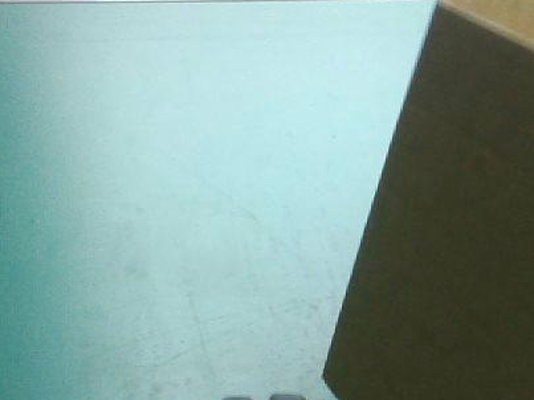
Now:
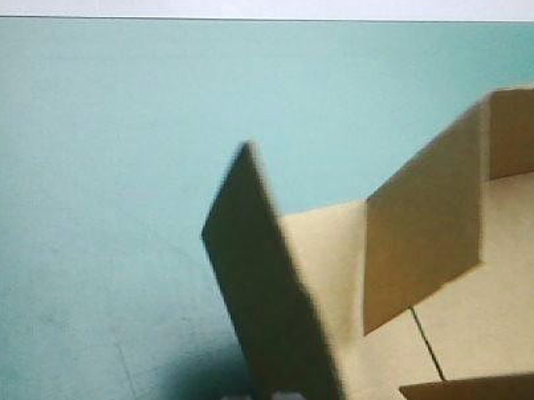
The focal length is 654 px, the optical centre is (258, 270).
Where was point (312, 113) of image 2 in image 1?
[387, 89]
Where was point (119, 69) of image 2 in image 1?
[206, 48]
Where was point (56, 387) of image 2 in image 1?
[135, 326]
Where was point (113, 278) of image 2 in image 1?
[189, 236]
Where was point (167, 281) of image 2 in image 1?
[237, 241]
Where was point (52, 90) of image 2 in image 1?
[145, 68]
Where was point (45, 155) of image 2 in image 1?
[136, 126]
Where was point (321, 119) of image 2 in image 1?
[396, 95]
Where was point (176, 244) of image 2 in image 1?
[248, 208]
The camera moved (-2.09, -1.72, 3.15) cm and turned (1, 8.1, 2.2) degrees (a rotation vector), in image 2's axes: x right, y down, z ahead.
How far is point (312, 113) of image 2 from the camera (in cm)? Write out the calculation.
Match in image 1: (387, 89)
Lens distortion: small
Without the rotation = (387, 89) rotated by (-1, -8.1, -2.2) degrees = (286, 101)
Disparity in x = 286 − 312 = -26 px
Pixels from centre = 286 − 258 = 28 px
Depth = (focal length × move right − pixels from centre × move ahead) ÷ disparity = (654 × (-2.09) − 28 × 3.15) ÷ (-26) = (-1366.86 − 88.2) ÷ (-26) = -1455.06 ÷ (-26) = 56.0 cm
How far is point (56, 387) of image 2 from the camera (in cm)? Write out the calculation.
Match in image 1: (135, 326)
Lens distortion: small
Without the rotation = (135, 326) rotated by (-1, -8.1, -2.2) degrees = (38, 347)
Disparity in y = 347 − 387 = -40 px
Pixels from centre = 347 − 270 = 77 px
Depth = (focal length × move down − pixels from centre × move ahead) ÷ disparity = (654 × (-1.72) − 77 × 3.15) ÷ (-40) = (-1124.88 − 242.55) ÷ (-40) = -1367.43 ÷ (-40) = 34.2 cm
